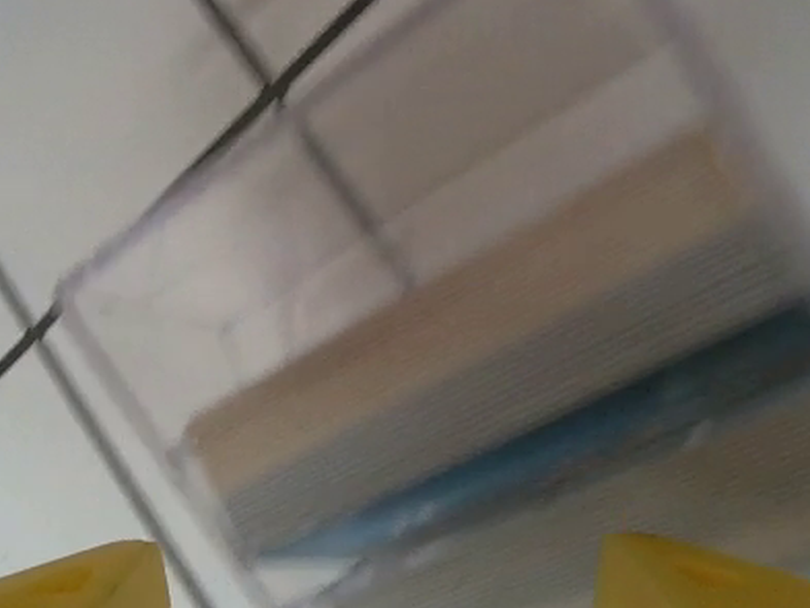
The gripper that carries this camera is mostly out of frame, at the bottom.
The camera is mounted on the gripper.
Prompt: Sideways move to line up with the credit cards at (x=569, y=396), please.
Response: Something like 0.9 inches right.

